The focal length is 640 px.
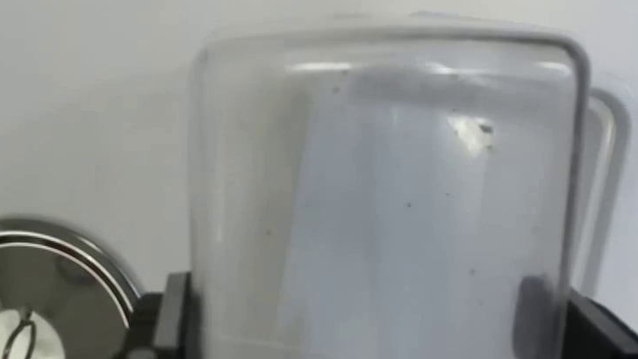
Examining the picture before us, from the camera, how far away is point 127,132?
0.734ft

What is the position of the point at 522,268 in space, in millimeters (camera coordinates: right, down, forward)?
(61, 27, 205)

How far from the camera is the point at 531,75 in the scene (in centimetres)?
19.3

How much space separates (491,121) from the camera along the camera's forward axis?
194 mm

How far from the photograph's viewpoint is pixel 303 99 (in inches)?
7.51

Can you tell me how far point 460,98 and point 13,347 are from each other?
0.581 feet

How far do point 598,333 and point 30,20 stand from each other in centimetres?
19.9

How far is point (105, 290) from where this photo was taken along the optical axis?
22.4 cm

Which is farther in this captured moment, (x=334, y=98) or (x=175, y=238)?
(x=175, y=238)

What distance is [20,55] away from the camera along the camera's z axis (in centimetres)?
22.1

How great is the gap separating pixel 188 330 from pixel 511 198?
11.3cm

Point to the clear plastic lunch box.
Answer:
(402,175)

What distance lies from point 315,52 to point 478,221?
7.0 centimetres

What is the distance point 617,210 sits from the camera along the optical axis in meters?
0.232

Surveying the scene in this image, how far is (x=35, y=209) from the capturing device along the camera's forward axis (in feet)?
0.731

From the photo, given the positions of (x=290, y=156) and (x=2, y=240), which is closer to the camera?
(x=290, y=156)

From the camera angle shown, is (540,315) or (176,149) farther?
(176,149)

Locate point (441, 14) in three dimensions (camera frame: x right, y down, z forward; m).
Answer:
(0.040, -0.055, 0.228)
